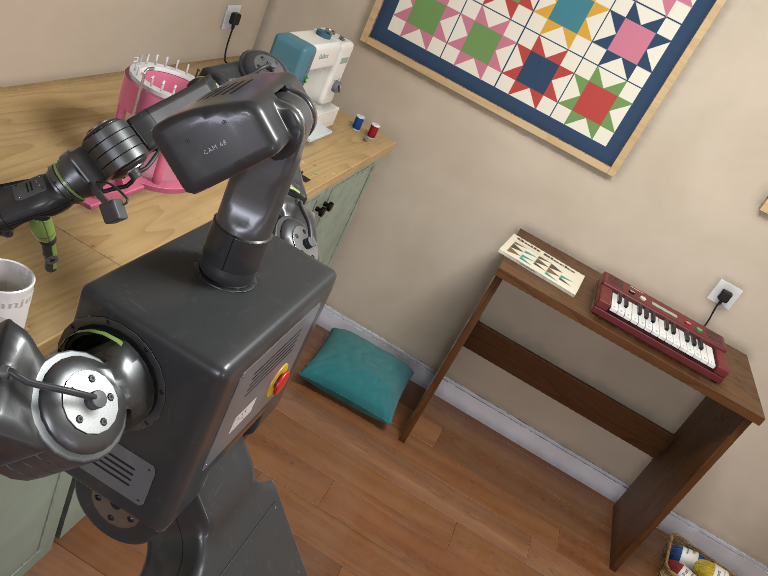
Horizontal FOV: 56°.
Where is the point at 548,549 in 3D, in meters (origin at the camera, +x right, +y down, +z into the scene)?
(0.569, 0.905, 2.472)

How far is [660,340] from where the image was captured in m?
2.189

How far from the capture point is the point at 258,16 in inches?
102.02

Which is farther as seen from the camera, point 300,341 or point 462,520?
point 462,520

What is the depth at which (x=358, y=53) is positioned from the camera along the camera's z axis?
2.559 m

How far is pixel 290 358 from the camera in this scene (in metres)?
0.882

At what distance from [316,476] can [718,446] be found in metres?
1.269

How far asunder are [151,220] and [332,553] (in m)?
1.151

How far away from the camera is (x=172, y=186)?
1.569 metres

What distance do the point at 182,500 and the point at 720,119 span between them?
2.115 metres

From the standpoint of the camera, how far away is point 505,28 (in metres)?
2.359

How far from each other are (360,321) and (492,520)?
3.109 feet

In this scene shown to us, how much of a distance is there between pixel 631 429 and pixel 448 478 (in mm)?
711

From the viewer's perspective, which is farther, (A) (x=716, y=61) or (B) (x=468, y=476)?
(B) (x=468, y=476)

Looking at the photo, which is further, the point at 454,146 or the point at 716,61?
the point at 454,146

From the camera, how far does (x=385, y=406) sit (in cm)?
259.0

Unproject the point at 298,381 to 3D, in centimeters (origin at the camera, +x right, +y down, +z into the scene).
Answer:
(-31.7, 34.7, 265.2)

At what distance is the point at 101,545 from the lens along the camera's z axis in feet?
5.898

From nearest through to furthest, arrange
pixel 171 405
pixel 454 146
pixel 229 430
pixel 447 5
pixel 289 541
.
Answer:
pixel 171 405 → pixel 229 430 → pixel 289 541 → pixel 447 5 → pixel 454 146

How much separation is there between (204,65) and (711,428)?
6.746 ft

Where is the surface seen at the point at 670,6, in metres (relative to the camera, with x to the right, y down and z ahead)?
(0.876, -0.861, 2.185)

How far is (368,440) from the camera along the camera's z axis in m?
2.545

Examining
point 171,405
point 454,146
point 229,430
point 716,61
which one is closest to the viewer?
point 171,405
